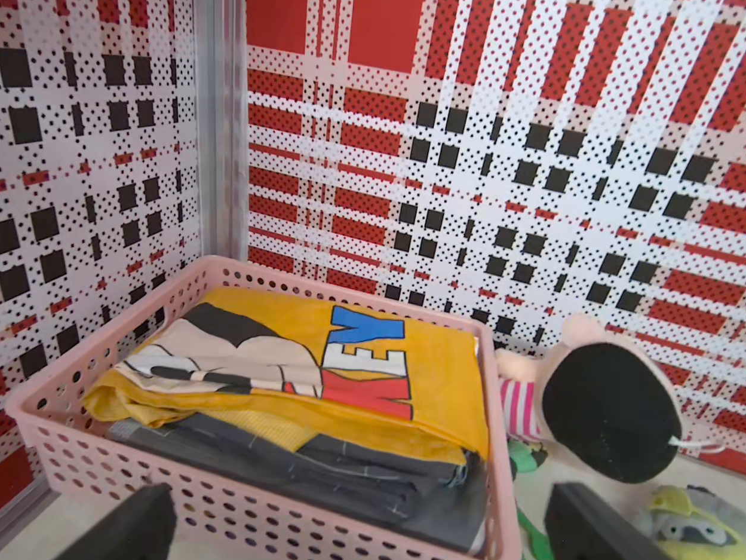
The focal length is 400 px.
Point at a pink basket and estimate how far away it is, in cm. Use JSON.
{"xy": [334, 548], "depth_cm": 25.4}
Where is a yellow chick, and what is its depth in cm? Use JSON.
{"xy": [693, 523], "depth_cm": 30.7}
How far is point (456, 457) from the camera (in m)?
0.277
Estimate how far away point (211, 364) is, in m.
0.318
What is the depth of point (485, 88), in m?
0.394
